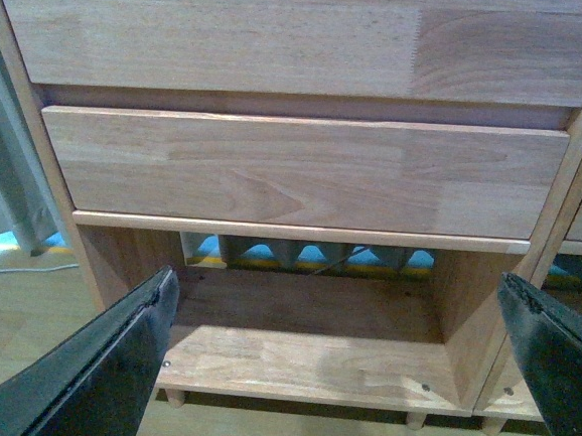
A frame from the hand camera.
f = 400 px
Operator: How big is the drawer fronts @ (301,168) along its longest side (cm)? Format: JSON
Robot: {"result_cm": 53.8}
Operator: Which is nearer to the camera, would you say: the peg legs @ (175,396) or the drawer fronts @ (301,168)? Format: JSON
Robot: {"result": "drawer fronts"}
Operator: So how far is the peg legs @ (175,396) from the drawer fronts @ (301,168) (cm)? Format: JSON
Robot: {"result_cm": 55.3}
